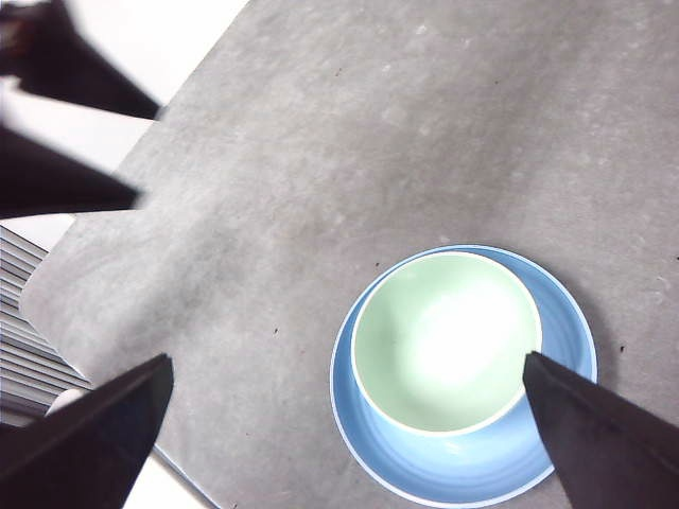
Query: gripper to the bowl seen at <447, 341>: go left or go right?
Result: right
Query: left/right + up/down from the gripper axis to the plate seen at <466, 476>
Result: 81 mm to the right, 191 mm down
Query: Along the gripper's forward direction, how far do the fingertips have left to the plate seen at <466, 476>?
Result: approx. 148 mm
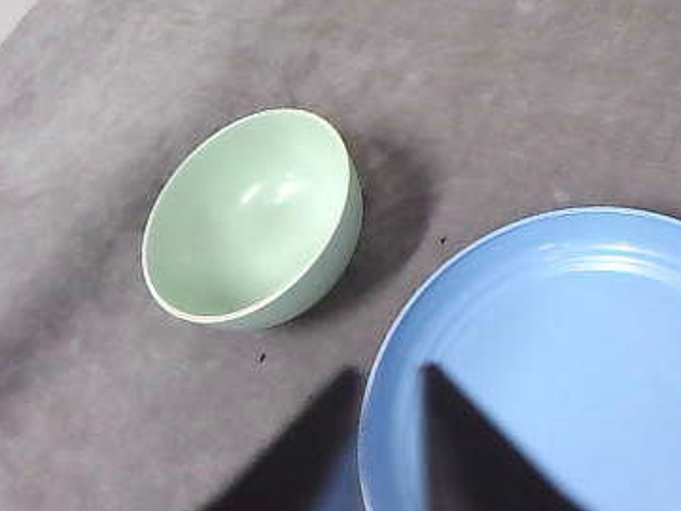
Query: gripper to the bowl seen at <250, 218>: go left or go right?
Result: left
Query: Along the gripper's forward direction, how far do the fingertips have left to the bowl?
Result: approx. 387 mm
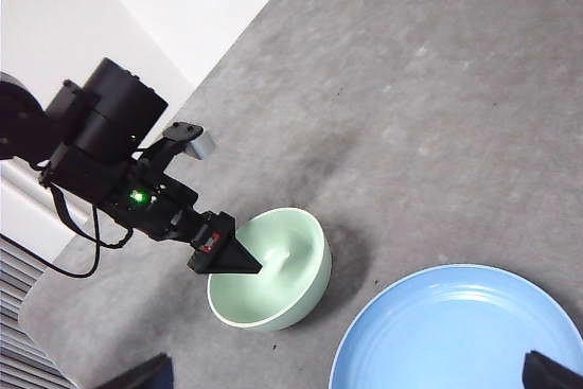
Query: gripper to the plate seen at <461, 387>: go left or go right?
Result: right
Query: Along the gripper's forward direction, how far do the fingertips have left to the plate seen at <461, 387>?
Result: approx. 204 mm
